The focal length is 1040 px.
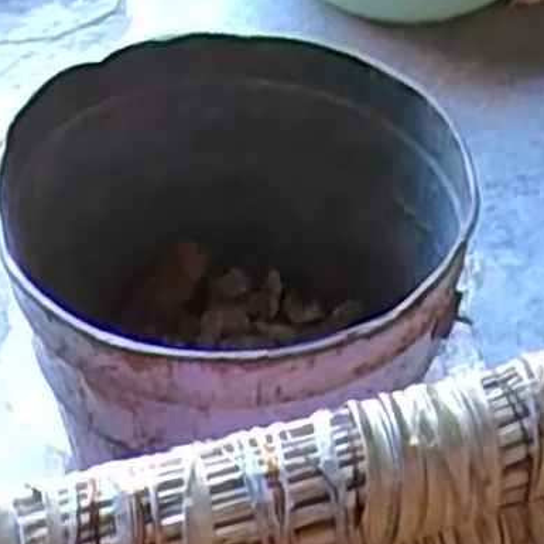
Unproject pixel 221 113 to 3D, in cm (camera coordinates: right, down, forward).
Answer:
(-3.0, -9.5, 62.9)

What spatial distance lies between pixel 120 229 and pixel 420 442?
405 mm

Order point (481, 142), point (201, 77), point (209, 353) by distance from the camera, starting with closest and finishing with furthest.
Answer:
point (209, 353) < point (201, 77) < point (481, 142)

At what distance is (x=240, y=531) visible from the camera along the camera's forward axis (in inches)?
11.39

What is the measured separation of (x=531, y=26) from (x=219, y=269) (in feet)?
1.73

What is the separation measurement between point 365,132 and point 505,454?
0.34 metres

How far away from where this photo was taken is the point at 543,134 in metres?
0.96

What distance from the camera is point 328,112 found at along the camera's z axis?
0.62 meters

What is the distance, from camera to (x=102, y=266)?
67.5 centimetres

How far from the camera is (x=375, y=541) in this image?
301mm

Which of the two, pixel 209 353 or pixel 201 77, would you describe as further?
pixel 201 77

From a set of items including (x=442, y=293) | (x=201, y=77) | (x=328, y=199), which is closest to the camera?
(x=442, y=293)

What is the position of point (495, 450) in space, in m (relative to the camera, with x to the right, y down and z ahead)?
(0.064, 0.051, 0.298)

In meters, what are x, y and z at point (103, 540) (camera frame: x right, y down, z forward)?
(-0.045, 0.071, 0.280)

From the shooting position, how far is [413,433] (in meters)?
0.30

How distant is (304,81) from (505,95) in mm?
443

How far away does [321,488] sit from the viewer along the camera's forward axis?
0.29 meters

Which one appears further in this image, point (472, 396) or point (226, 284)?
point (226, 284)

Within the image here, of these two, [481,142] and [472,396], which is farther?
[481,142]

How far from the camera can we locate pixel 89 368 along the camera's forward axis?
485 millimetres

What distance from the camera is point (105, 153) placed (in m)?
0.62

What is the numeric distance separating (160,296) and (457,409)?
1.414 feet

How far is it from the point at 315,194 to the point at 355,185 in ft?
0.10
